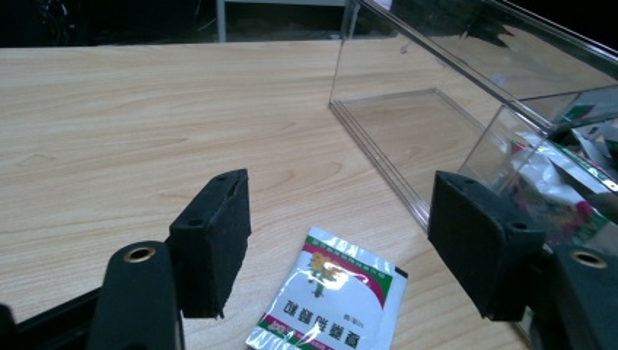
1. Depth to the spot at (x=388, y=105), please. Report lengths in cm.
24.1 cm
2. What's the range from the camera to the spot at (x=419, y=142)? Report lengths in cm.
21.9 cm
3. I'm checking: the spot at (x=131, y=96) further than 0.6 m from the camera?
no
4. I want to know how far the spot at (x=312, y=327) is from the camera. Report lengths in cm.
17.0 cm
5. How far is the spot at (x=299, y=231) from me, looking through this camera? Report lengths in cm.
21.7 cm
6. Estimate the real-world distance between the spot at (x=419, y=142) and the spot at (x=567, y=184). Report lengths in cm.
8.6 cm
